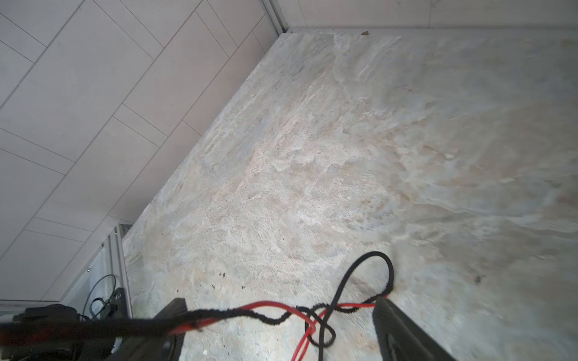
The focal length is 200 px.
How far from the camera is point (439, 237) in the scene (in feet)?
0.71

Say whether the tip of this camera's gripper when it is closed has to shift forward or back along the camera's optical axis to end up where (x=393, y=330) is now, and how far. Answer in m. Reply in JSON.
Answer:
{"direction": "back", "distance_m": 0.019}

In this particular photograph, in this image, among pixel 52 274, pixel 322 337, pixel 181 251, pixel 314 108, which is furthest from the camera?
pixel 52 274

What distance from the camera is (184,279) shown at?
1.253 feet

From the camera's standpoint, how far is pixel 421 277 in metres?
0.21

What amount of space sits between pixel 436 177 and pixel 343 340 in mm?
205

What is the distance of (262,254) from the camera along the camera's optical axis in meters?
0.32

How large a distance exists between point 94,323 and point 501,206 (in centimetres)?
31.8

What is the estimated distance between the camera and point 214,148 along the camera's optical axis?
0.51m

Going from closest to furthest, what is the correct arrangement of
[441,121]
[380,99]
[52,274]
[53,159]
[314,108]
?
[441,121] → [380,99] → [314,108] → [53,159] → [52,274]

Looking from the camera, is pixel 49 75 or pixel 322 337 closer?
pixel 322 337

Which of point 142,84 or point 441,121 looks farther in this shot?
point 142,84

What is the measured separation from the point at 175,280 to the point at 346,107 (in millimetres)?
435

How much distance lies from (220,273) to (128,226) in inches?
18.13

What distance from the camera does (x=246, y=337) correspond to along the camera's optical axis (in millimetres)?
280

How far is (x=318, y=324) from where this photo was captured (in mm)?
241

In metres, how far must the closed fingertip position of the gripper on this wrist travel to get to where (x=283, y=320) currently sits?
0.19

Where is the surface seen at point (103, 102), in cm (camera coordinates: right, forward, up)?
(-40.2, 46.7, 20.0)

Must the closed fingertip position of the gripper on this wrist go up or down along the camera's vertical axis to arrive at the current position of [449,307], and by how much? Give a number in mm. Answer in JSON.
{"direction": "down", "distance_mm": 49}

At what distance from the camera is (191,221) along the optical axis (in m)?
0.44

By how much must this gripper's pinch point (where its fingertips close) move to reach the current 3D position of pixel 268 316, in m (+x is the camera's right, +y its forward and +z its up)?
(-0.013, 0.181, -0.105)

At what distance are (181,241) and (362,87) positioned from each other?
44.7 cm

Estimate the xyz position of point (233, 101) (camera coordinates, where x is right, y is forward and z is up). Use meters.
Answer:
(-0.124, 0.554, 0.237)

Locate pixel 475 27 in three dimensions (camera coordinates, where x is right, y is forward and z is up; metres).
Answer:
(0.287, 0.296, 0.227)

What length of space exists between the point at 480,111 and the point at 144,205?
0.77 metres

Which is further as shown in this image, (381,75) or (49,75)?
(49,75)

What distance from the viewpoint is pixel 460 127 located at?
247 mm
